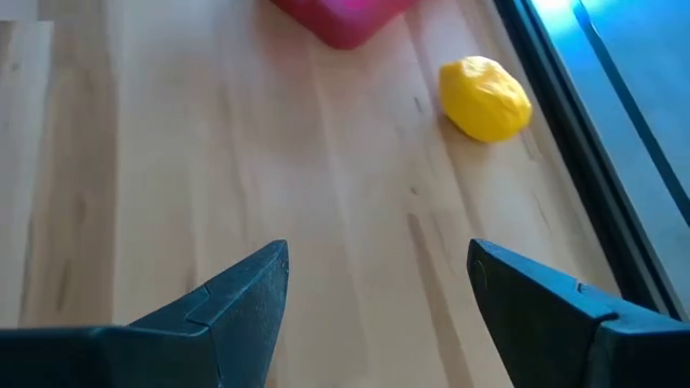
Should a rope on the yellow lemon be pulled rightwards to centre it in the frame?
No
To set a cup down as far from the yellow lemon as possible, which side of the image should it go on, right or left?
Left
